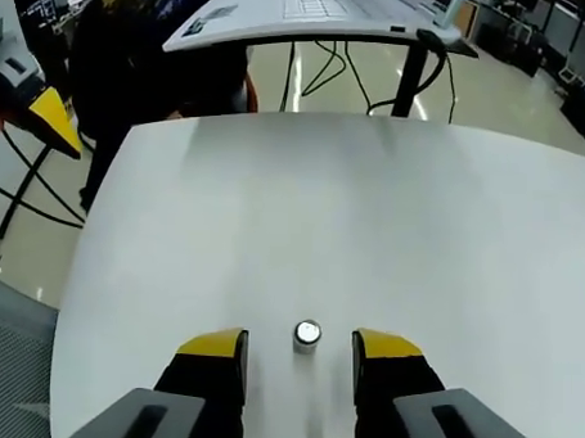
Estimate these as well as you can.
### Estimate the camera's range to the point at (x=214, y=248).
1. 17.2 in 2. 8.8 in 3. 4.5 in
2. 8.8 in

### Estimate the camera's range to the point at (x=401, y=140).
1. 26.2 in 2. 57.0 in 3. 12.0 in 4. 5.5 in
3. 12.0 in

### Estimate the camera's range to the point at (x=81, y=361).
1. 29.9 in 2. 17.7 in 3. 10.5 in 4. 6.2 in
4. 6.2 in

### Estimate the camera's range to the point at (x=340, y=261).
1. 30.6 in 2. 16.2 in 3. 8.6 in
3. 8.6 in

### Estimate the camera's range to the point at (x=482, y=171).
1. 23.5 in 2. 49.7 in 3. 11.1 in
3. 11.1 in

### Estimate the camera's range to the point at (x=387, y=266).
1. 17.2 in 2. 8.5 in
2. 8.5 in

